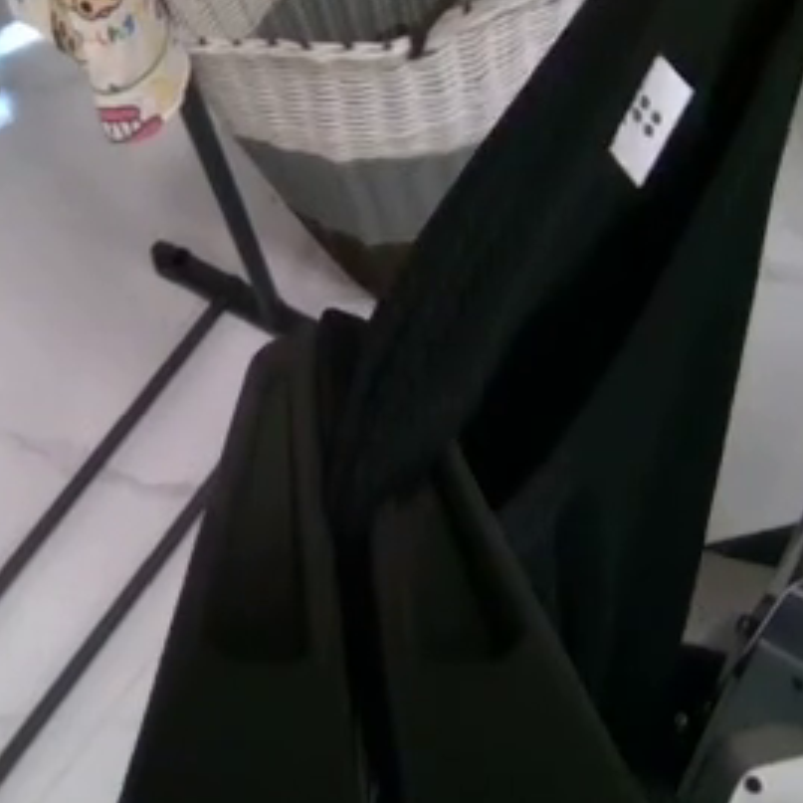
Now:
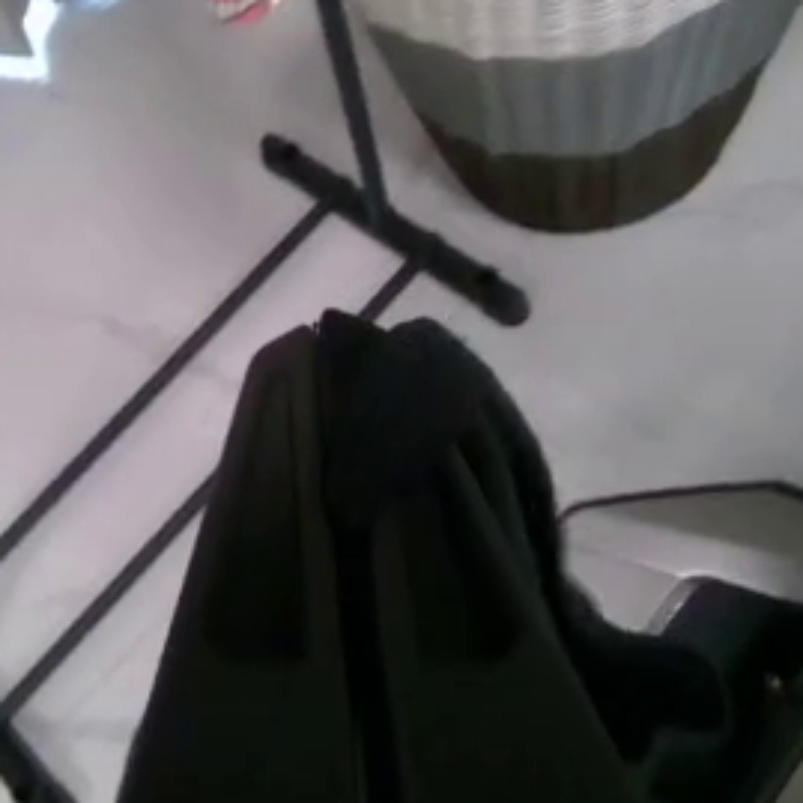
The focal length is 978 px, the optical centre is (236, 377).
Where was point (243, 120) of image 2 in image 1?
[133, 231]
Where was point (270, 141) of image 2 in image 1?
[160, 248]
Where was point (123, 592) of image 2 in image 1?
[55, 709]
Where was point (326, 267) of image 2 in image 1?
[227, 361]
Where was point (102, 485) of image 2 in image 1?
[25, 602]
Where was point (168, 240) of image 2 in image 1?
[71, 352]
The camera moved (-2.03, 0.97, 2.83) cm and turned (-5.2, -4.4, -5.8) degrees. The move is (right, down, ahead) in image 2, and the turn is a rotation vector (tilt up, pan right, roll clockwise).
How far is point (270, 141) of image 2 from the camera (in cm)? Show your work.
Same point in image 1: (160, 248)
Lens distortion: small
With the camera's turn undone = (160, 248) rotated by (5.2, 4.4, 5.8) degrees = (253, 154)
Parallax in x = 253 - 270 = -17 px
Pixels from centre = 253 - 236 = 17 px
Depth = (focal length * move right - pixels from centre * move ahead) / parallax = (978 * (-2.03) - 17 * 2.83) / (-17) = (-1985.34 - 48.11) / (-17) = -2033.45 / (-17) = 119.6 cm
